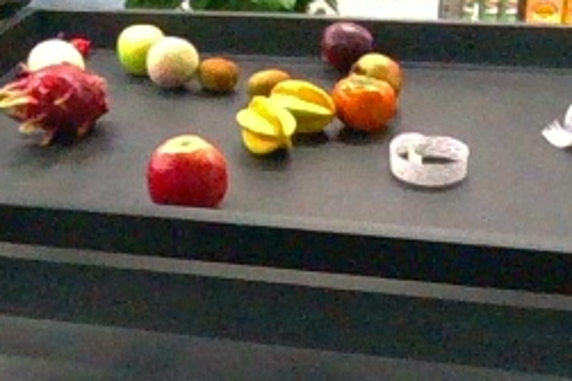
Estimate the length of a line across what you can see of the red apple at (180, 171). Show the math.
True size ≈ 9.3 cm
Edge pixels: (146, 171), (226, 171)
Apparent size = 226 − 146 = 80 px
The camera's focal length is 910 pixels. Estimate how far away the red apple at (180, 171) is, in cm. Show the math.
Distance = focal length × true size / apparent size = 910 × 9.3 / 80 = 105.8 cm
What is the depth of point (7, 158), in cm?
124.6
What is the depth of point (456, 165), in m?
1.145
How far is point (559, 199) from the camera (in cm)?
110.9
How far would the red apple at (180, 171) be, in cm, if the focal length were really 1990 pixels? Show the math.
Distance = focal length × true size / apparent size = 1990 × 9.3 / 80 = 231.3 cm
